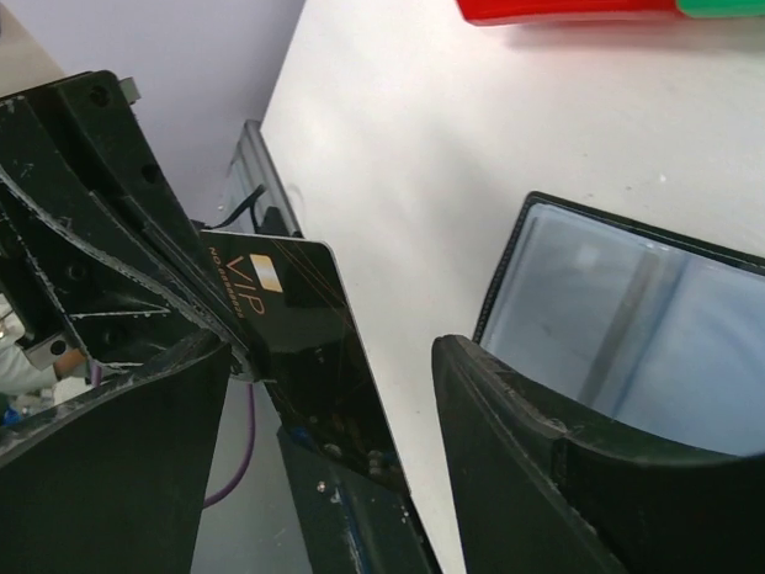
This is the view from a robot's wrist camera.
Say whether the card holder at x=669, y=315 is less than 25 centimeters from the pincer tips. yes
